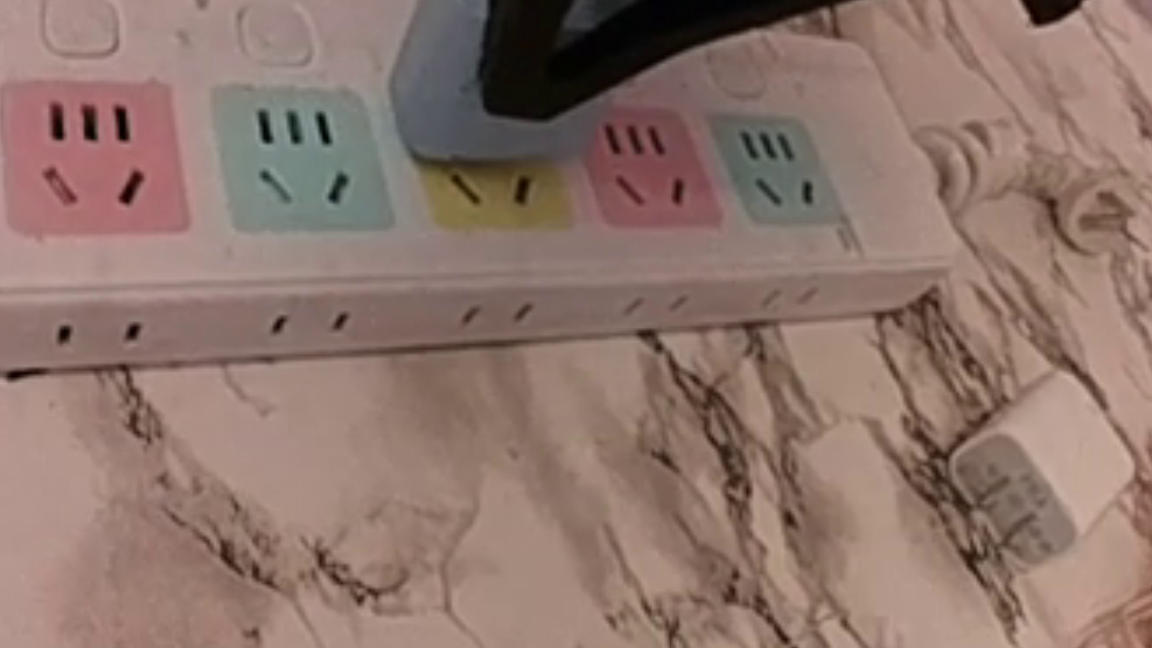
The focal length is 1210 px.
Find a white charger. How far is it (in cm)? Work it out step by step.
Position in the image: (1045, 471)
Opposite edges: (1001, 410), (1088, 529)
Apparent size = sqrt((1088 - 1001)^2 + (529 - 410)^2) = 147 px
Physical size ≈ 4.0 cm
Depth = focal length * physical size / apparent size = 1210 * 4.0 / 147 = 32.9 cm
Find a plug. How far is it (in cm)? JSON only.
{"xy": [474, 82], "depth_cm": 22.1}
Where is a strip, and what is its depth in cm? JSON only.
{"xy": [313, 288], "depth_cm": 21.1}
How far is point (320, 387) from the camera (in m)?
0.235
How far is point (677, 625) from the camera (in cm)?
25.5
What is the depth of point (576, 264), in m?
0.251
